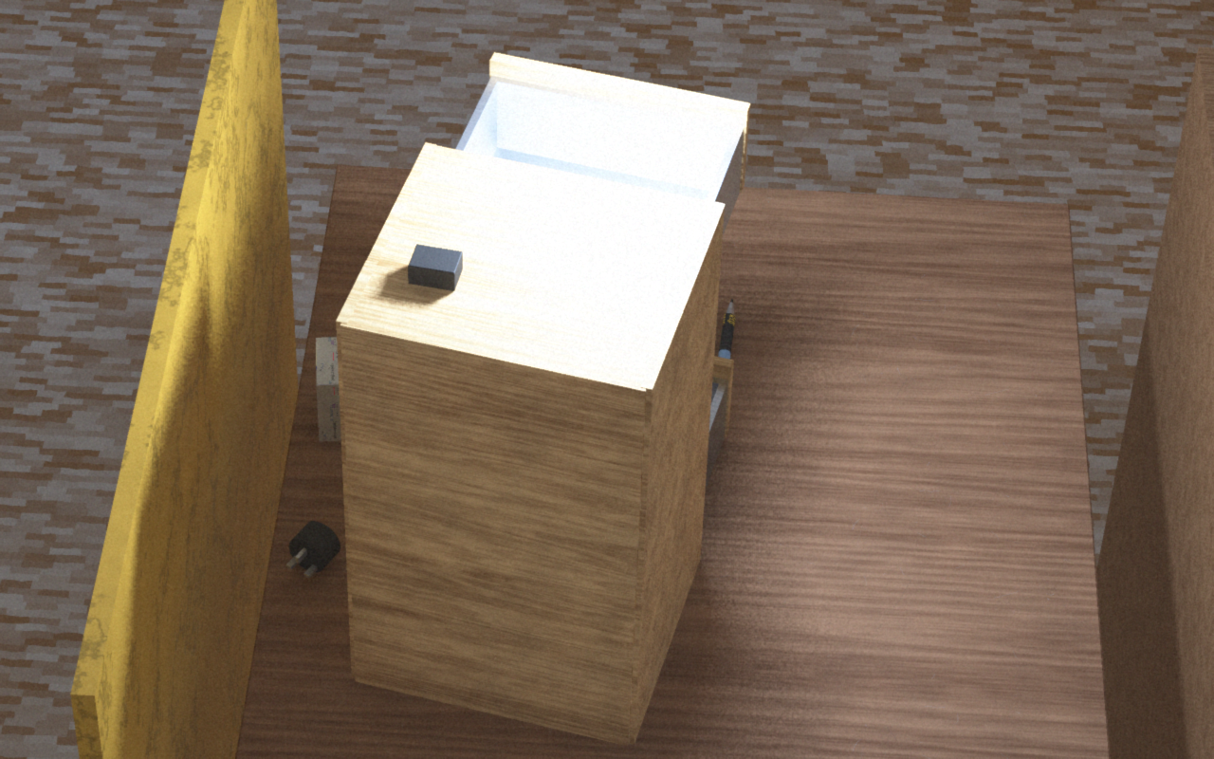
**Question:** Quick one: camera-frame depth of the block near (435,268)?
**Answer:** roughly 289 cm

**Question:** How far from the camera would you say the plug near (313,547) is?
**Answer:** roughly 328 cm

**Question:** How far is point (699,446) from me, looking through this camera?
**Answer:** roughly 317 cm

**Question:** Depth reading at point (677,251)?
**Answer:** roughly 295 cm

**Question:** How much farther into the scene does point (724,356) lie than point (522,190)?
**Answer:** roughly 53 cm

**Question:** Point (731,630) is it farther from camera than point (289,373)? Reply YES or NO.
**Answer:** NO

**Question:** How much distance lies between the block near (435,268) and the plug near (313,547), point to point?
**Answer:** roughly 49 cm

